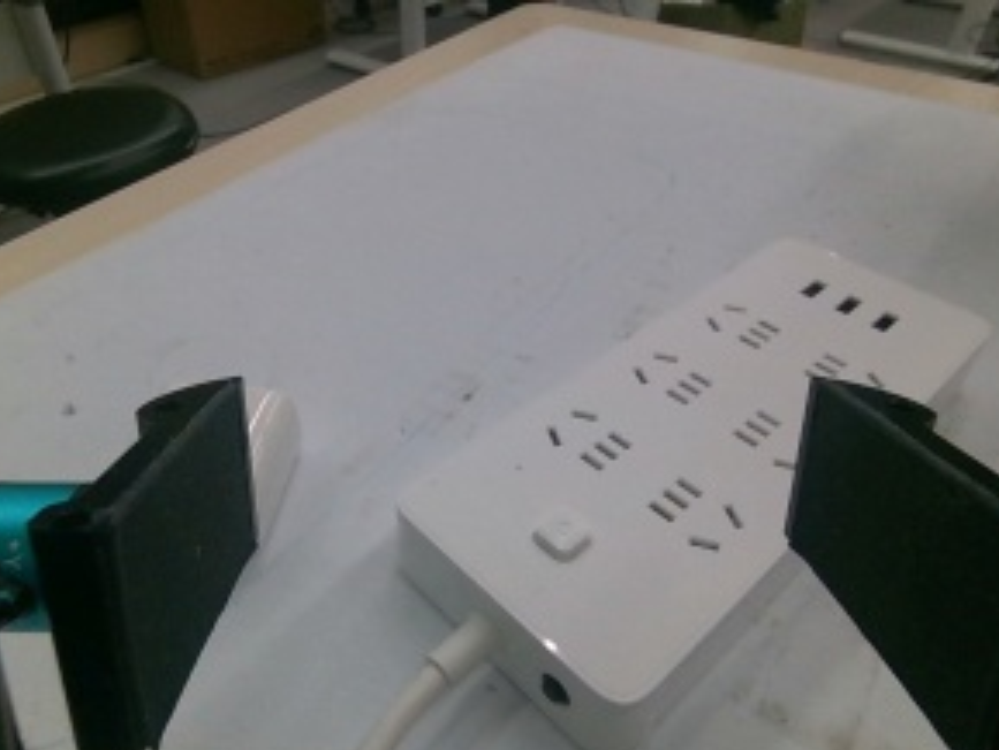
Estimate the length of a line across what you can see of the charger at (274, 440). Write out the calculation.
True size ≈ 4.3 cm
Edges: (274, 392), (274, 523)
Size in the image = 523 − 392 = 131 px
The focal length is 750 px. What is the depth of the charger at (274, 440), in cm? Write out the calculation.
Depth = focal length × true size ÷ size in the image = 750 × 4.3 ÷ 131 = 24.6 cm
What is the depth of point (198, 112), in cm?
216.1
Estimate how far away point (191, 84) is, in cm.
233.3
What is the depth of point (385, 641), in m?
0.212
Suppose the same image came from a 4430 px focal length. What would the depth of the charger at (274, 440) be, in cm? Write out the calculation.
Depth = focal length × true size ÷ size in the image = 4430 × 4.3 ÷ 131 = 145.4 cm
